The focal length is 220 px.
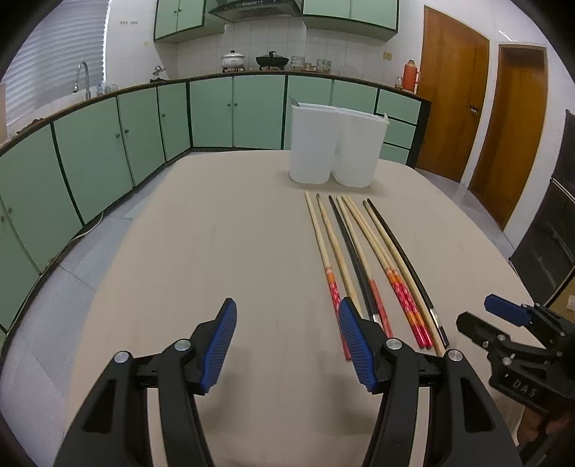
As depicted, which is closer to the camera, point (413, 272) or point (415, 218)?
point (413, 272)

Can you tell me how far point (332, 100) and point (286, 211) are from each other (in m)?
1.65

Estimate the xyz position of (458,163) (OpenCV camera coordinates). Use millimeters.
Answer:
(2040, -974, 1916)

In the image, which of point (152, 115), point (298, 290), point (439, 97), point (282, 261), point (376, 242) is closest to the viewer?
point (298, 290)

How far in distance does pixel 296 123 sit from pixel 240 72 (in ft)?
5.70

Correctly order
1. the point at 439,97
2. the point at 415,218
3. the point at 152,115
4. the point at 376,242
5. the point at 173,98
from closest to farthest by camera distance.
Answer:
the point at 376,242 < the point at 415,218 < the point at 152,115 < the point at 173,98 < the point at 439,97

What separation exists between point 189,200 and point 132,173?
1400 mm

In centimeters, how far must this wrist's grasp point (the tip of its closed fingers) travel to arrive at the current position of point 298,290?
6.0

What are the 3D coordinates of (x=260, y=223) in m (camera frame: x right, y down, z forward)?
(-0.032, -0.025, 0.259)

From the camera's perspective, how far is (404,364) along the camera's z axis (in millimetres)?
62

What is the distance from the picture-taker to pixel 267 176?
35.5 cm

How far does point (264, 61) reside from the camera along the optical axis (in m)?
1.46

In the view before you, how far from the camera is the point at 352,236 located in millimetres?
248

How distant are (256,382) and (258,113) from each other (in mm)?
1951

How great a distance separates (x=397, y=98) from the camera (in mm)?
1307

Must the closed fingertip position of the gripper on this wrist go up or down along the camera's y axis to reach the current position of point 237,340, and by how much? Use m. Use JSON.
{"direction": "down", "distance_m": 0.037}

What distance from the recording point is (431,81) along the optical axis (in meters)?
1.43

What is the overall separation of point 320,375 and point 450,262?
8.63 inches

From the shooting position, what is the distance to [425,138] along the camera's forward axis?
6.165 ft

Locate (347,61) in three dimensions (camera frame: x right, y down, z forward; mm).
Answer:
(588, -1800, 1558)

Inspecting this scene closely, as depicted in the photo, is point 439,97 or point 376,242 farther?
point 439,97

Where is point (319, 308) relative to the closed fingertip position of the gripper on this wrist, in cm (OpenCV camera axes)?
(2.7, 1.8, 4.7)

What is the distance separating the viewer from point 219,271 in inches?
7.85

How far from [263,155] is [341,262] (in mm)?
313

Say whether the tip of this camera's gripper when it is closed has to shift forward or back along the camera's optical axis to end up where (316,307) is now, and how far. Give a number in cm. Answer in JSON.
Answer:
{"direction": "forward", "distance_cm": 4.7}

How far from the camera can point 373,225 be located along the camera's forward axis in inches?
10.72

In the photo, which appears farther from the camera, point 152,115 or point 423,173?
point 423,173
